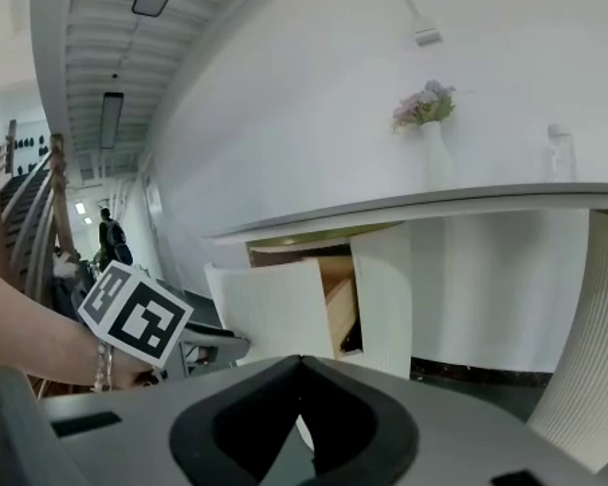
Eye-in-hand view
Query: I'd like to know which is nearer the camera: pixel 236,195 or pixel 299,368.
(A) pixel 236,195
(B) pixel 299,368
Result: B
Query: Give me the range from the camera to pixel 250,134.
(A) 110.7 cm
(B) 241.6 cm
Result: A
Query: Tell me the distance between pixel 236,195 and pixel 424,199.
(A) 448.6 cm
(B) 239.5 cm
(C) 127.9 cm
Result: C
